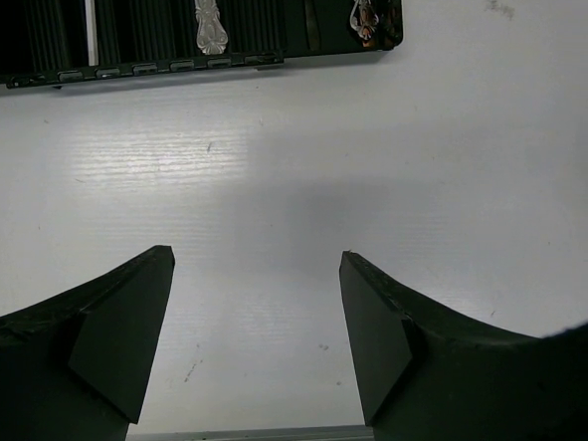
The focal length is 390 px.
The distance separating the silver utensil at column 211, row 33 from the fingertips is 239 mm.
